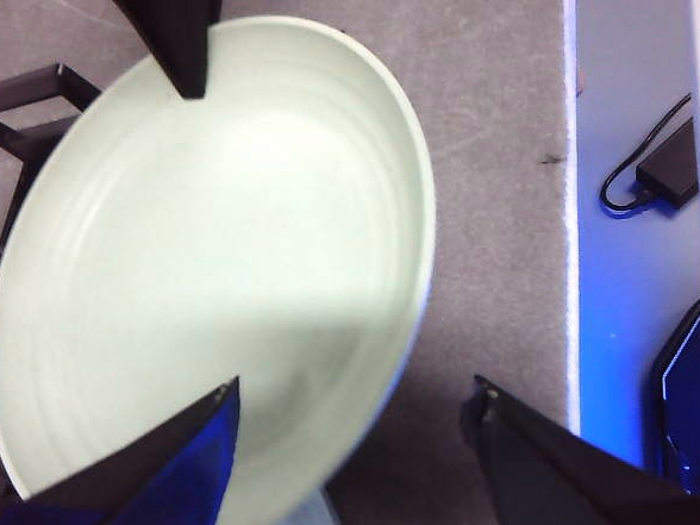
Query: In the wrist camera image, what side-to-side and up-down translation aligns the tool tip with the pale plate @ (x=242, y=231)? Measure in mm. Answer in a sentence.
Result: The offset is 44 mm to the left and 19 mm up.
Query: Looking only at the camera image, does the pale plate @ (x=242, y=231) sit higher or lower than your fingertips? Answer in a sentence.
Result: The pale plate @ (x=242, y=231) is higher in the camera image.
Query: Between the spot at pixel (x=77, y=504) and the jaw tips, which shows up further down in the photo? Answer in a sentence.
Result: The spot at pixel (x=77, y=504) is further down in the photo.
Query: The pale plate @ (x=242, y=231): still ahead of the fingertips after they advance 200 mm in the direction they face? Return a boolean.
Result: False
